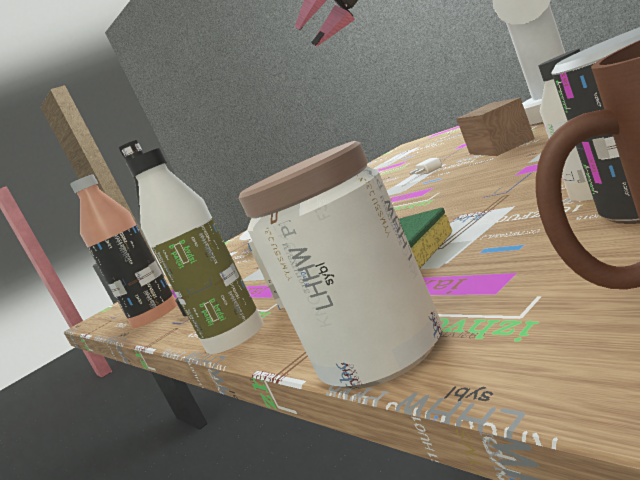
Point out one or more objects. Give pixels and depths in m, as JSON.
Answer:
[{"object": "charger", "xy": [427, 166], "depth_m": 0.813}, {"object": "jar", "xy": [343, 268], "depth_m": 0.259}]

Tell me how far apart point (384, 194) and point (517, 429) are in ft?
0.425

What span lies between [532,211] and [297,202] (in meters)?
0.263

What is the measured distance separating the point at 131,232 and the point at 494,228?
1.454ft

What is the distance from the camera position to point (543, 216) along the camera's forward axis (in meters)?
0.217

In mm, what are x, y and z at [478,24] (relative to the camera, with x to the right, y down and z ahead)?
(812, -1104, 2671)

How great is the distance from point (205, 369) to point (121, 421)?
226.0 cm

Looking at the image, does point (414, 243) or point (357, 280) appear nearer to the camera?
point (357, 280)

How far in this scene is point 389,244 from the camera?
269mm

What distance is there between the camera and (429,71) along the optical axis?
296.6 cm

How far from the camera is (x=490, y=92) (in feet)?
9.138

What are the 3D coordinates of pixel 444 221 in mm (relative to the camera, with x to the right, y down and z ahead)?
(112, -17, 467)

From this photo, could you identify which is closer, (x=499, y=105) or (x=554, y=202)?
(x=554, y=202)

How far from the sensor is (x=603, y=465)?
0.576 ft

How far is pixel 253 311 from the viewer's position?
1.482 feet

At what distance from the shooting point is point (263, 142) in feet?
13.789

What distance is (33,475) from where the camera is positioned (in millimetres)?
2251

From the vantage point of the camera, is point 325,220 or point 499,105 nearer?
point 325,220
